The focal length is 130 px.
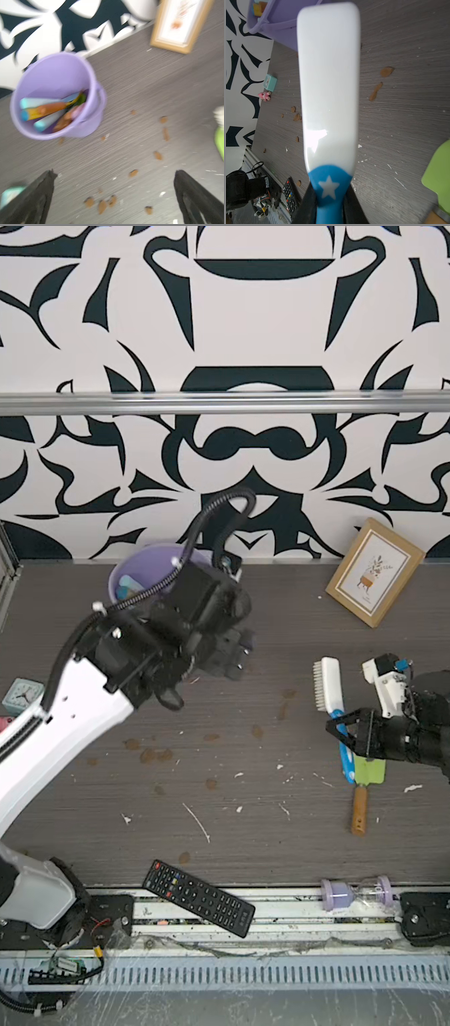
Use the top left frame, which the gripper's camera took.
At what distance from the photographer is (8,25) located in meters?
0.364

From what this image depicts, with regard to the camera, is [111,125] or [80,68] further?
[111,125]

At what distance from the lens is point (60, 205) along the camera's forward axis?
1.226ft

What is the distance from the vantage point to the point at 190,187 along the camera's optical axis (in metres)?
0.078

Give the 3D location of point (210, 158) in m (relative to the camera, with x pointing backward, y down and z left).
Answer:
(-0.345, 0.120, -0.268)

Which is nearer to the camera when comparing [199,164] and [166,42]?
[199,164]

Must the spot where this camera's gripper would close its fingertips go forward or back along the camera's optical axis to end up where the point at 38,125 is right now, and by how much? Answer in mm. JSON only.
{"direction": "forward", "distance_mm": 191}

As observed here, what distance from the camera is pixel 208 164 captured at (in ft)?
1.120

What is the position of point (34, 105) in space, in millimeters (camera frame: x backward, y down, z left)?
(-317, -16, 199)

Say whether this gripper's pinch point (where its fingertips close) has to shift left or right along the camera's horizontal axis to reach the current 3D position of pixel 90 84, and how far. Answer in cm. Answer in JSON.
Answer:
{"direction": "left", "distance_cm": 4.6}

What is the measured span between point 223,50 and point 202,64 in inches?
3.42

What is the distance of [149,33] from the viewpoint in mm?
513

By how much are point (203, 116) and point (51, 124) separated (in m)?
0.438

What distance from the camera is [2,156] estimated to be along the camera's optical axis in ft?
1.496

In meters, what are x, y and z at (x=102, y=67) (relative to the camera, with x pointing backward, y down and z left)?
(-0.499, -0.169, 0.040)

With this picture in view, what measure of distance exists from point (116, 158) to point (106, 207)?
12.1 centimetres

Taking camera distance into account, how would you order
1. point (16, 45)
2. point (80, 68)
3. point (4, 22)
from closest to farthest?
point (80, 68) < point (4, 22) < point (16, 45)

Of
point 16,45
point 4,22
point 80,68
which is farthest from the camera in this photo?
point 16,45

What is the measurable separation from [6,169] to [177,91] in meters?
0.634

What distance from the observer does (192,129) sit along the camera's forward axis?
37.4 centimetres

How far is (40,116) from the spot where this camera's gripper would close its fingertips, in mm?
283

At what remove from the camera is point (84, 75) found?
13.21 inches

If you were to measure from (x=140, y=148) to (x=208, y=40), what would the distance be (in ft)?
1.485

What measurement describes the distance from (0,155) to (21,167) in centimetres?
10.7

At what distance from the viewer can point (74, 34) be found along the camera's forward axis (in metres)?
0.454

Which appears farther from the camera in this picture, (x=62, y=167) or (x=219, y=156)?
(x=62, y=167)

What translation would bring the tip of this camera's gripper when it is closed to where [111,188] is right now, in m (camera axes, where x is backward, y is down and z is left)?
(-0.268, 0.156, 0.002)
